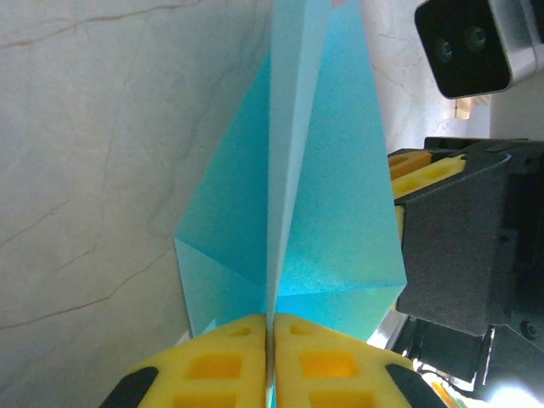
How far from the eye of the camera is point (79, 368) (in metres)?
0.072

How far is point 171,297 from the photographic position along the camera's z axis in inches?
3.52

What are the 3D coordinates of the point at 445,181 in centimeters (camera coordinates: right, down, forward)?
(5.5, -0.7, 10.3)

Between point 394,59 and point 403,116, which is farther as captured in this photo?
point 403,116

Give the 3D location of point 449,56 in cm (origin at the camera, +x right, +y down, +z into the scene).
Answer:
(7.5, -6.1, 13.5)

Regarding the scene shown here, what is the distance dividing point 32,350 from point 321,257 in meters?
0.067

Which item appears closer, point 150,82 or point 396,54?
point 150,82

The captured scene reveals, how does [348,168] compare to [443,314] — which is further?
[443,314]

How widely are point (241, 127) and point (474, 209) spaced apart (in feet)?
0.249

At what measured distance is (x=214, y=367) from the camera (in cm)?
7.2

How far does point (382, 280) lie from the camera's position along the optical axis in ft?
0.312

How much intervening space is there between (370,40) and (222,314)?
0.478 ft

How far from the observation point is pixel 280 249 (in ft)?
0.237

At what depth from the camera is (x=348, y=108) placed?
87 millimetres

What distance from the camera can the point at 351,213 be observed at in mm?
90

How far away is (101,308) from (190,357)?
2.3 cm

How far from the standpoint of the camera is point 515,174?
10.4cm
